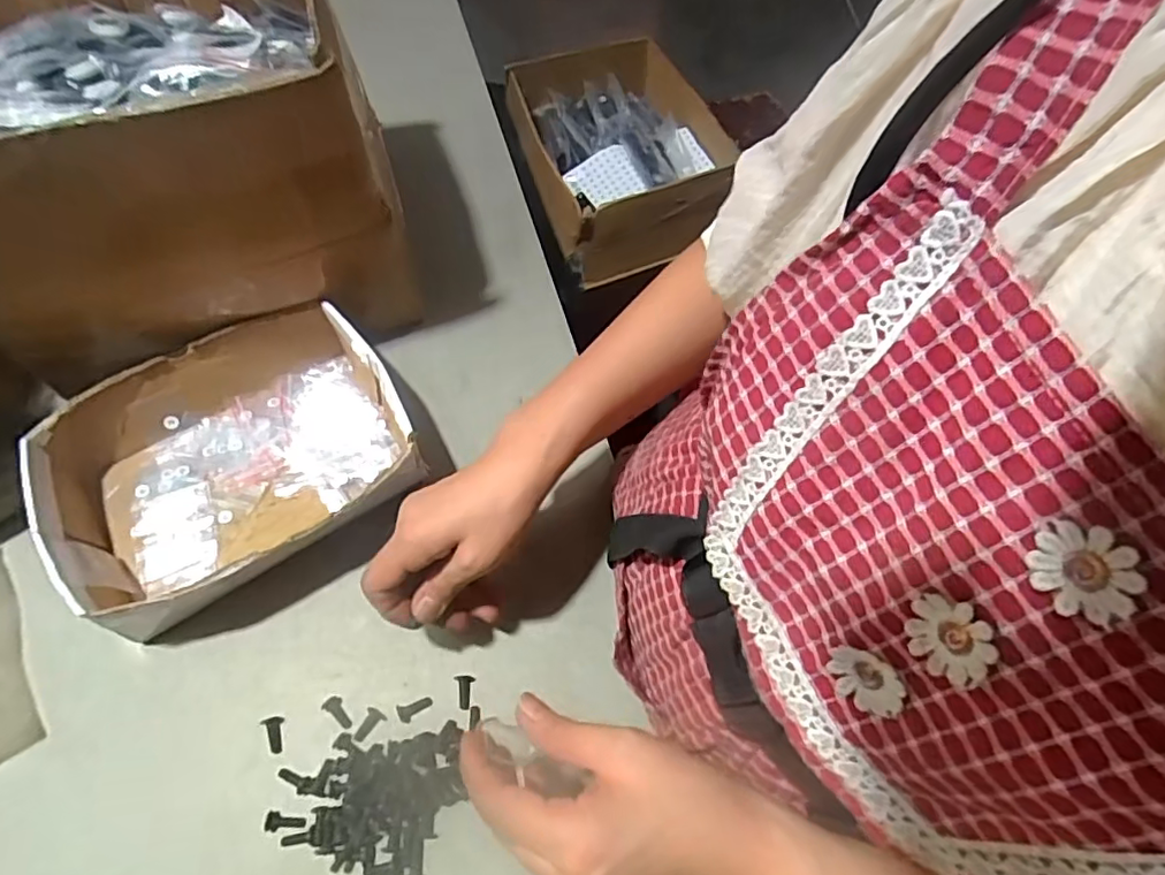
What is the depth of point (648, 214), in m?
0.900
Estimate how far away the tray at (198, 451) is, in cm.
50.0
